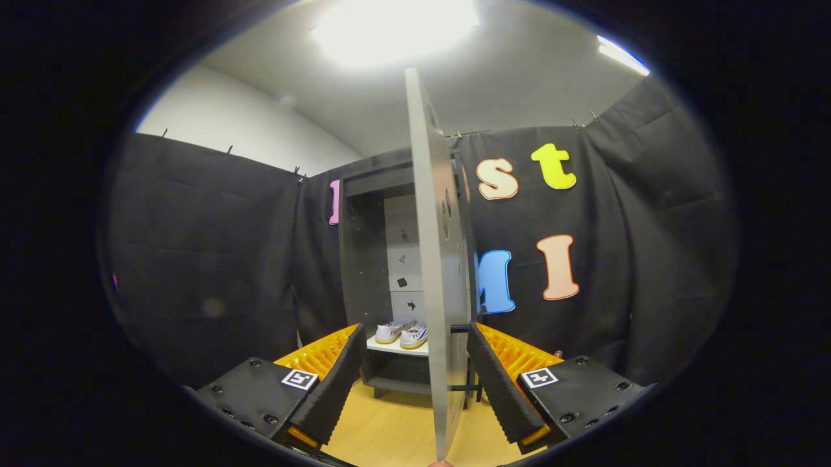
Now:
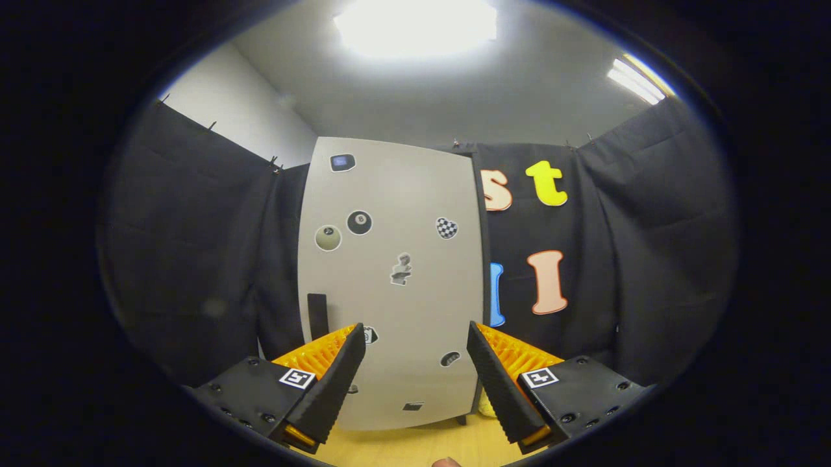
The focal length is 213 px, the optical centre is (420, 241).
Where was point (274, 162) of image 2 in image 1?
[297, 172]
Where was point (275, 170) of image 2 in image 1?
[300, 179]
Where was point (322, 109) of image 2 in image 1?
[334, 115]
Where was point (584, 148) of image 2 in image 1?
[590, 127]
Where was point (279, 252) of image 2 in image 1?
[311, 255]
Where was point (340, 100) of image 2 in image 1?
[350, 104]
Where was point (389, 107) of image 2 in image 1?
[400, 105]
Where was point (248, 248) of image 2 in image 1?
[281, 254]
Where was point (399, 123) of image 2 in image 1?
hidden
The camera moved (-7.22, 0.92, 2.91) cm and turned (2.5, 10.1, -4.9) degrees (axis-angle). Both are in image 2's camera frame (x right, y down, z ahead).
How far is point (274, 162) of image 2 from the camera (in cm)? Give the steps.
In image 1: (297, 172)
Lens distortion: too large to triangulate
Estimated depth ≈ 119.6 cm
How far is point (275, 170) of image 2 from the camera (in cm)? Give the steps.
In image 1: (300, 179)
Lens distortion: too large to triangulate
Estimated depth ≈ 118.3 cm
